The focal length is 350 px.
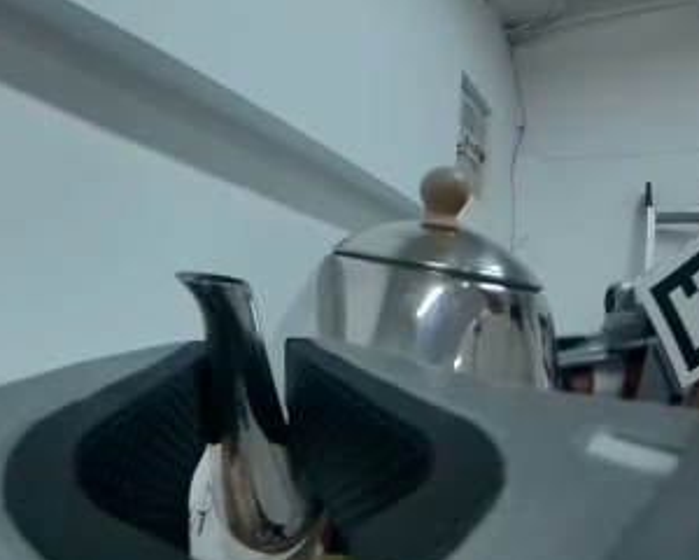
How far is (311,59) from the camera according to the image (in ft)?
2.376

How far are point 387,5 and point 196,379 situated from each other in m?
1.239

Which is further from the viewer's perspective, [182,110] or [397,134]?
[397,134]

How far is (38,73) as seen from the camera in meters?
0.404

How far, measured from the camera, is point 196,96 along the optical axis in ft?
2.095

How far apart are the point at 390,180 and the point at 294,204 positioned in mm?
305

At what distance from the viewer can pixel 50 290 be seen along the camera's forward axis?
536mm

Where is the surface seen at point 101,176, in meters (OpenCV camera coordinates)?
(-0.486, -0.187, 0.558)

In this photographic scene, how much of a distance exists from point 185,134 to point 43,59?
347 millimetres

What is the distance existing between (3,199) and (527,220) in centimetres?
227.0

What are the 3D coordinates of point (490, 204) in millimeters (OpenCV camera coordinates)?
(735, -359, 1814)

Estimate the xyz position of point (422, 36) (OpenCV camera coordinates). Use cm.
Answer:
(32.1, -86.5, 112.1)

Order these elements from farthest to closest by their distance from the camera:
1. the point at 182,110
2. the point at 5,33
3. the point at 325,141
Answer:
the point at 325,141, the point at 182,110, the point at 5,33

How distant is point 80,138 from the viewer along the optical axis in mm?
506

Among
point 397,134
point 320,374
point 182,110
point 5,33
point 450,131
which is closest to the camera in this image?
point 320,374

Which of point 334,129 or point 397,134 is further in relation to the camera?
point 397,134

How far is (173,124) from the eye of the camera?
0.648m

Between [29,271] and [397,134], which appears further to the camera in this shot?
[397,134]

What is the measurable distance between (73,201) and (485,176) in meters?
1.765

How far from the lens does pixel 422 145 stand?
1189 mm

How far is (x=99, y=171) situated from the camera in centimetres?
55.2

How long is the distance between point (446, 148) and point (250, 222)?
87.2 cm

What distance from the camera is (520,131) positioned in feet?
6.681
